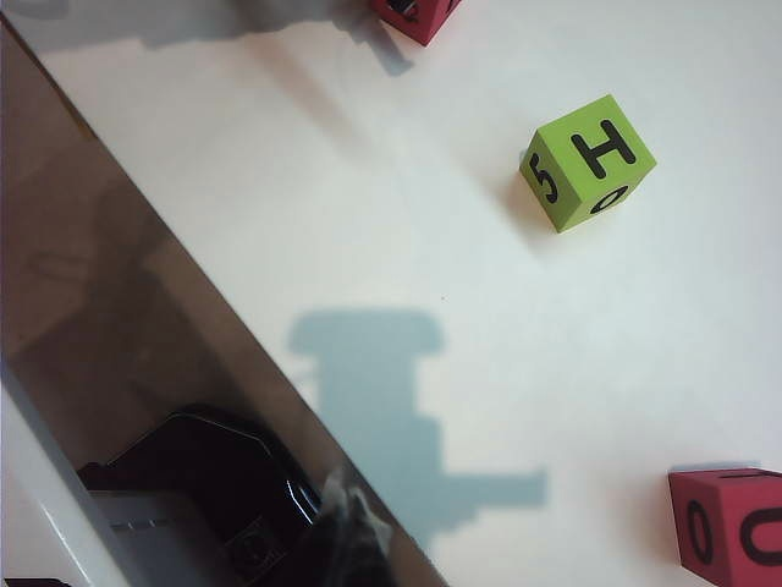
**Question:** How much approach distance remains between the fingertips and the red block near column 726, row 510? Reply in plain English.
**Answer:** I'd say 0.115 m.

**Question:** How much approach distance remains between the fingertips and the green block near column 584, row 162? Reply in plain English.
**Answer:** I'd say 0.248 m.

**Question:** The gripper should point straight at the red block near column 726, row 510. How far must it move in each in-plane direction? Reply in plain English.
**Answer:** Move 0.164 m right and 0.148 m down.

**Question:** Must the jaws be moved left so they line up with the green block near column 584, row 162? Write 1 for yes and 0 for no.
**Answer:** 0

